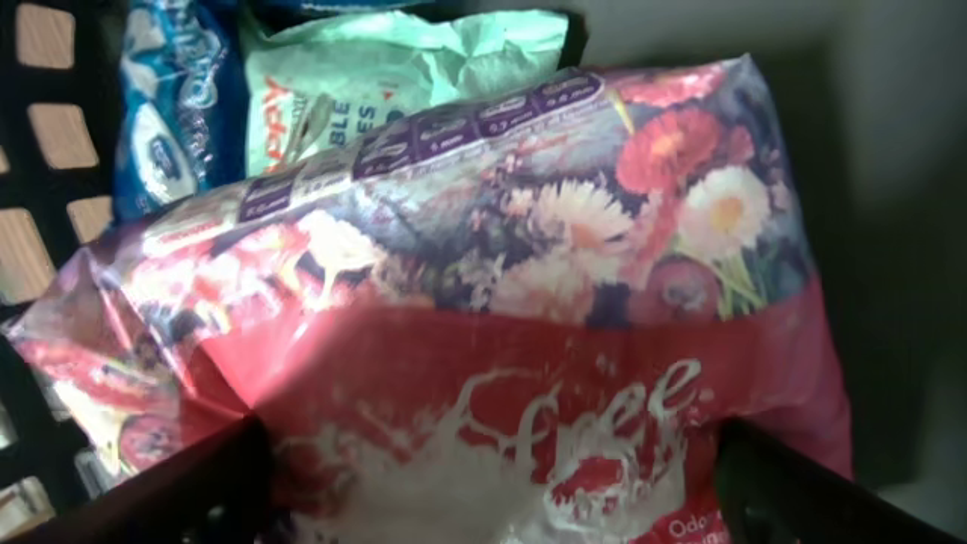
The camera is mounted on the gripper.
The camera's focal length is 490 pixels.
Going sideways, which direction moves the gripper away from the blue packet @ (179, 159): right or left?
=> right
In the photo, is the red flowered packet @ (491, 301) right or left of the blue packet @ (179, 159)?
=> right
To get to the blue packet @ (179, 159), which way along the depth axis does the red flowered packet @ (491, 301) move, closer to the camera or farther from it?
=> farther
